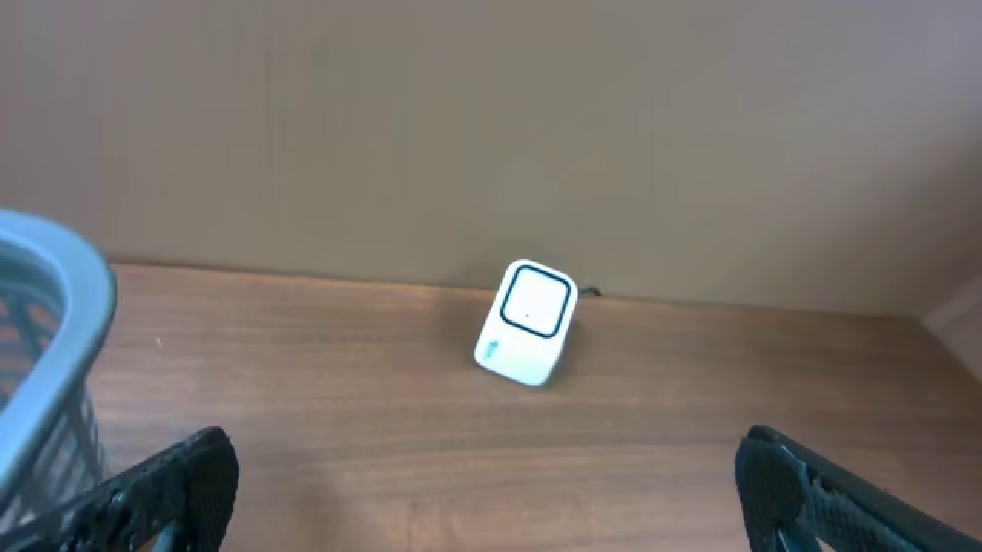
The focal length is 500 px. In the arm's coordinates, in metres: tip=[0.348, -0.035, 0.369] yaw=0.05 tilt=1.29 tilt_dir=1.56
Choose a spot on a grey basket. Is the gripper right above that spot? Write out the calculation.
Grey basket: pixel (56, 275)
Spot straight below the gripper: below the picture
Gap right in the picture ≈ -0.178 m
Gap up in the picture ≈ 0.117 m
Picture right, in the arm's axes = (cos(yaw), sin(yaw)) = (cos(0.05), sin(0.05)) = (0.999, 0.050)
Picture up, in the arm's axes = (-sin(yaw), cos(yaw)) = (-0.050, 0.999)
Move = gap right × picture right + gap up × picture up = -0.178 × (0.999, 0.050) + 0.117 × (-0.050, 0.999) = (-0.184, 0.108) m
Target = tip + move = (0.348, -0.035) + (-0.184, 0.108) = (0.164, 0.073) m
Distance to move = √((-0.184)² + 0.108²) = 0.213 m
Lined up (within 0.02 m)? 0.213 ≥ 0.02, so no
